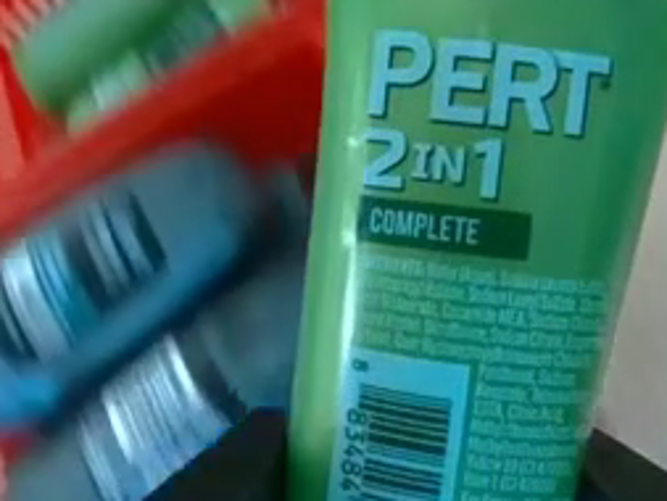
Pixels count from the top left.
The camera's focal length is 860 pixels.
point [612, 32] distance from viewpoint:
7.9 centimeters.
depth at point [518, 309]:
8.2 centimeters.
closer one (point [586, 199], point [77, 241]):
Point [586, 199].
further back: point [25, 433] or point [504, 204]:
Point [25, 433].
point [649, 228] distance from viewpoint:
25.3 centimeters.
